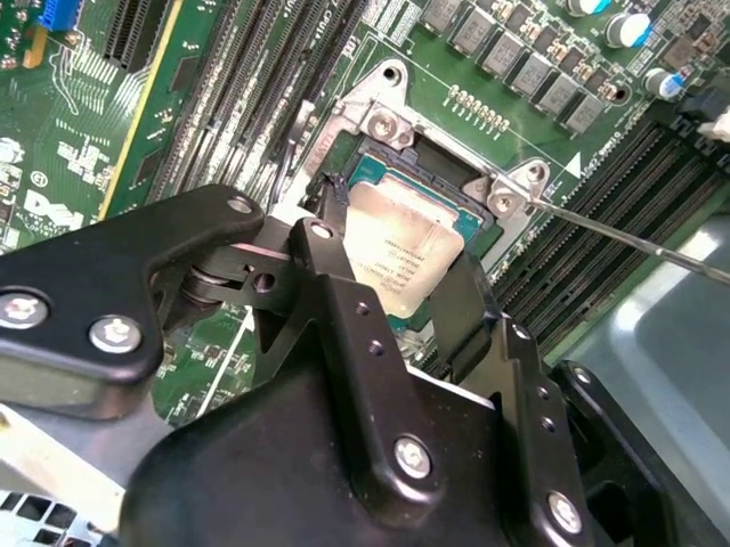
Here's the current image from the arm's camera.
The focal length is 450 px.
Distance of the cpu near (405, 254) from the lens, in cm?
The depth is 15.3 cm.

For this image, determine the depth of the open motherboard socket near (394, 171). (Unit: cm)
I'd estimate 14.2 cm.

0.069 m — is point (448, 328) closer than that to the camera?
No

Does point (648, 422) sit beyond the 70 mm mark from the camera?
Yes

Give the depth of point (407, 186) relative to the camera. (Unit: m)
Estimated at 0.143 m.

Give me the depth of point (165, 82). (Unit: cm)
11.1 cm from the camera.

